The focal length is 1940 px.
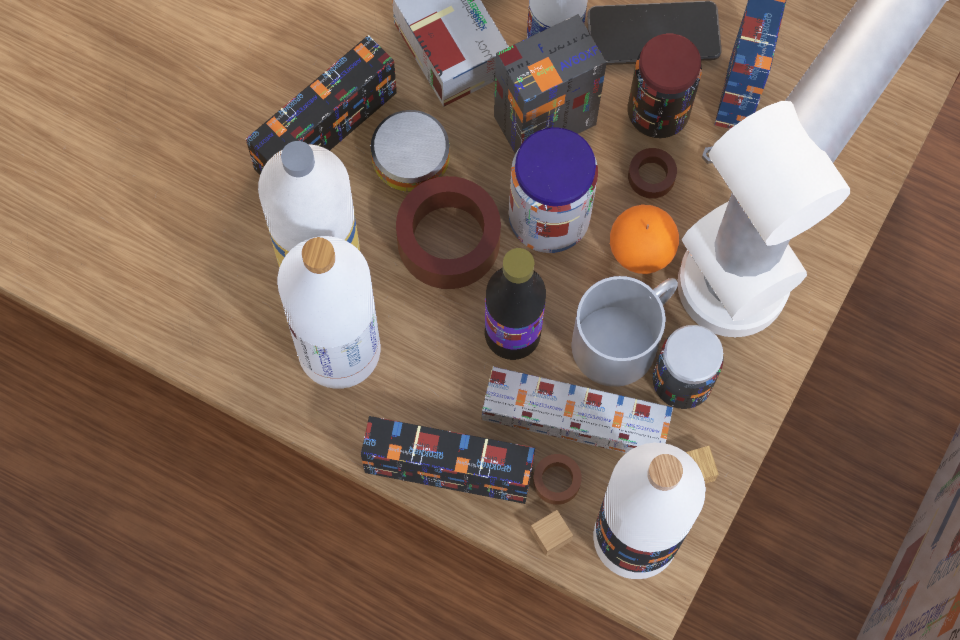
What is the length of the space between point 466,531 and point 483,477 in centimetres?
9.7

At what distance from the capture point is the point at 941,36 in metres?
2.17

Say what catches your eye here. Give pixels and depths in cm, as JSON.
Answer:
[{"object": "jar", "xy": [664, 85], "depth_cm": 201.1}, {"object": "box", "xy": [447, 459], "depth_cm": 193.8}]

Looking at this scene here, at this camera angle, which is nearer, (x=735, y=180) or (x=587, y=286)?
(x=735, y=180)

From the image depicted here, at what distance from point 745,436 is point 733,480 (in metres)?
0.05

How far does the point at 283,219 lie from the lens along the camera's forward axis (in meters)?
1.85

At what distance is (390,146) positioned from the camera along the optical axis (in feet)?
6.87

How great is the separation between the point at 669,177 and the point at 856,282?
0.80m

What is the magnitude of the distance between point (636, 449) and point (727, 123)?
1.617 ft

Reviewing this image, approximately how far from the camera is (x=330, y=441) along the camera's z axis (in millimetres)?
2032

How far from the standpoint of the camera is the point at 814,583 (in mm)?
2690

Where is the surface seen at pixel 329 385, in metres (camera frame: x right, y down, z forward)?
(-0.158, 0.069, 2.041)

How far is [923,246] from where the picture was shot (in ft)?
9.31

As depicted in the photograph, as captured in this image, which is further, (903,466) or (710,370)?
(903,466)

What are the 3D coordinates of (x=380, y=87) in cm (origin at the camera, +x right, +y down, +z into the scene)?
(-10.7, -25.1, 209.7)

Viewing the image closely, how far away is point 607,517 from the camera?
6.035 ft

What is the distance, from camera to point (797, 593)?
268.6 cm

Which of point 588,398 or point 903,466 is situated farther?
point 903,466
